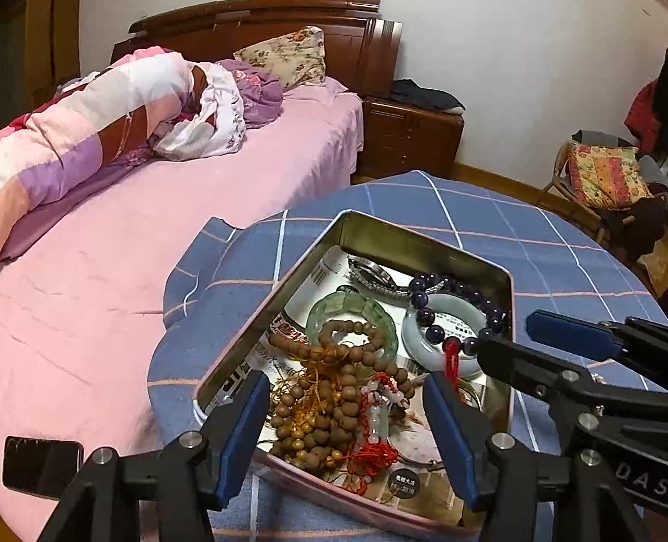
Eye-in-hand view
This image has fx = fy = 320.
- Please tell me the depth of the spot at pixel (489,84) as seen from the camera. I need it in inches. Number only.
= 61.7
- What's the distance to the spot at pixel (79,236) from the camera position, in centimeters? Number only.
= 50.3
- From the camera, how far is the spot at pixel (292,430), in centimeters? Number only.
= 14.1
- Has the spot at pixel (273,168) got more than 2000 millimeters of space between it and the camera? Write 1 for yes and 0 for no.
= 0
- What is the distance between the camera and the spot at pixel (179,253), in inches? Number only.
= 19.3
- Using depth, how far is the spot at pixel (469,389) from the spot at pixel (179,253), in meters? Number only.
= 0.471
